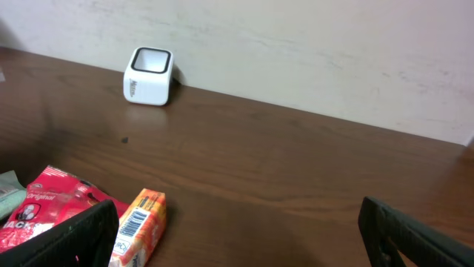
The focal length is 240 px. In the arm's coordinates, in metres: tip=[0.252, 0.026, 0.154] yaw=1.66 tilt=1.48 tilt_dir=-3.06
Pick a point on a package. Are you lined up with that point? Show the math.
Package: at (144, 218)
Going straight down, the gripper lands: below the image
Gap right in the image ~ -0.066 m
Gap up in the image ~ 0.082 m
Image right, in the arm's axes = (cos(yaw), sin(yaw)) = (cos(1.66), sin(1.66)) = (-0.089, 0.996)
Image up, in the arm's axes = (-sin(yaw), cos(yaw)) = (-0.996, -0.089)
Move = gap right * image right + gap up * image up = -0.066 * (-0.089, 0.996) + 0.082 * (-0.996, -0.089) = (-0.076, -0.073) m
New position = tip + move = (0.252, 0.026) + (-0.076, -0.073) = (0.176, -0.047) m
Length of the move = sqrt((-0.076)**2 + (-0.073)**2) = 0.105 m
Lined up (within 0.02 m)? 0.105 >= 0.02, so no
